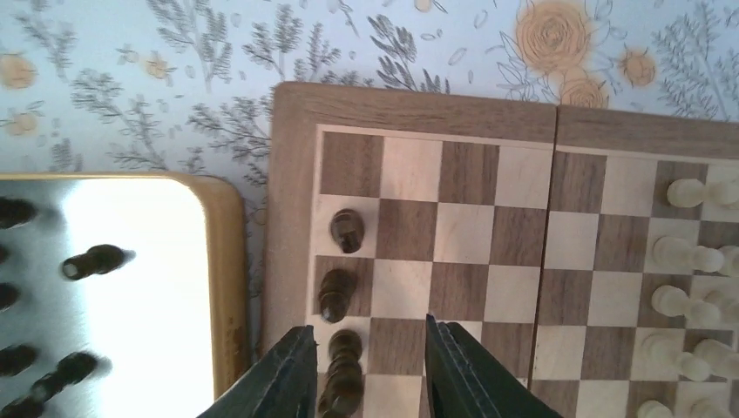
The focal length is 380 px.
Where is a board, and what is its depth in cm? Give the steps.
Position in the image: (470, 235)
Opposite edges: (268, 248), (651, 261)
Size in the image = sqrt((651 - 268)^2 + (261 - 248)^2) = 383 px
Physical size ≈ 20.5 cm
Distance from the camera = focal length * physical size / size in the image = 380 * 20.5 / 383 = 20.3 cm
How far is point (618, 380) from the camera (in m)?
0.21
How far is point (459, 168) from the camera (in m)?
0.19
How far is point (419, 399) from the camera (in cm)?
19.8
